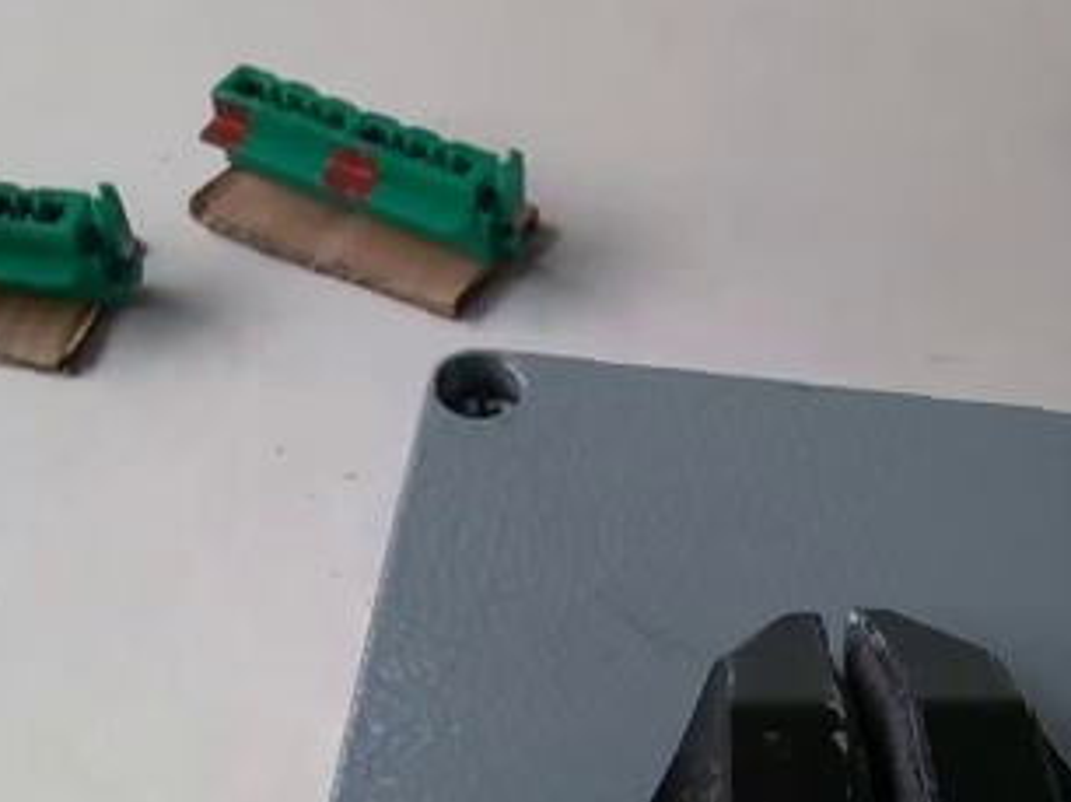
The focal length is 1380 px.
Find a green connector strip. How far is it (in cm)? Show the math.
Pixel: (446, 190)
Endpoints: (214, 114), (527, 216)
Apparent size = √((527 − 214)² + (216 − 114)²) = 329 px
Physical size ≈ 5.0 cm
Depth = focal length × physical size / apparent size = 1380 × 5.0 / 329 = 21.0 cm
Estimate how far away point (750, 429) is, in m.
0.12
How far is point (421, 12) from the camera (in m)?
0.25
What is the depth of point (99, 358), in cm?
19.7
